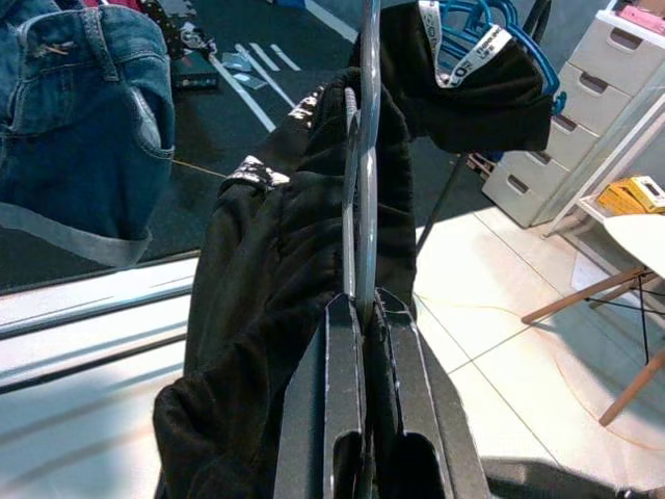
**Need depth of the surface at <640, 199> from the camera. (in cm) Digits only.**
151

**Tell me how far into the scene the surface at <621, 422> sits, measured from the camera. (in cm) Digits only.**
122

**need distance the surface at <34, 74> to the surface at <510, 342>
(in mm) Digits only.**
1317

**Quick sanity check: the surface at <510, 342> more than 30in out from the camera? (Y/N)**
Y.

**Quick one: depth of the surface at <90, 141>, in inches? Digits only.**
15

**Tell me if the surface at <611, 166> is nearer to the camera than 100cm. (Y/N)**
N.

